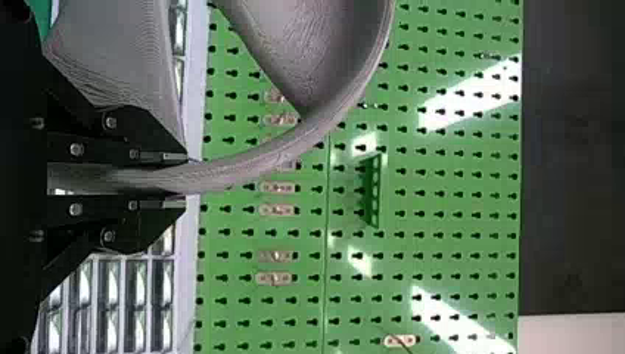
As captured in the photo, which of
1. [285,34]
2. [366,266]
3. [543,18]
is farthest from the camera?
[543,18]

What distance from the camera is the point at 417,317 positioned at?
75.4 cm

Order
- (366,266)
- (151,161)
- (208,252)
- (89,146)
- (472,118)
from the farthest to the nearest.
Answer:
(472,118), (366,266), (208,252), (151,161), (89,146)

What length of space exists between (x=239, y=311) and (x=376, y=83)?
60.3cm

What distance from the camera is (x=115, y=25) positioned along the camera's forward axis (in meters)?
0.140

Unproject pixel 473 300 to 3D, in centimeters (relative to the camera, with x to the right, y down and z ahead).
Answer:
(39.0, 29.3, 77.1)

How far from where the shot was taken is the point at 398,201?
748 mm

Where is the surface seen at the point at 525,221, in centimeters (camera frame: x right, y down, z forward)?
(58.7, 11.6, 87.6)

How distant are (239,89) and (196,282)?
0.429m

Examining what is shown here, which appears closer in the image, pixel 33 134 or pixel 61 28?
pixel 33 134

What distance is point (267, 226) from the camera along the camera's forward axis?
2.304 feet

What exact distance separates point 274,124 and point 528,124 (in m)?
0.706

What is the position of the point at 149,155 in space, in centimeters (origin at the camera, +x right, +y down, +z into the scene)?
(-6.5, -1.0, 12.5)

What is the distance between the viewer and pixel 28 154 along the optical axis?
0.080 m

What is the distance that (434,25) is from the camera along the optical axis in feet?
2.538

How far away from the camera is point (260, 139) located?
2.314ft

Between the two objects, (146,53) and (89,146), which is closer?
(89,146)

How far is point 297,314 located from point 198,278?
0.755 feet

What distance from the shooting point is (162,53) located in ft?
0.488

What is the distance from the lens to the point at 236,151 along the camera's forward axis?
0.698 m

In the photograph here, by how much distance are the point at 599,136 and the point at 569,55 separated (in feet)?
0.820

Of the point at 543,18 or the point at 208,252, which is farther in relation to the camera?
the point at 543,18

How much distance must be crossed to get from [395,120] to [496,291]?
1.606ft
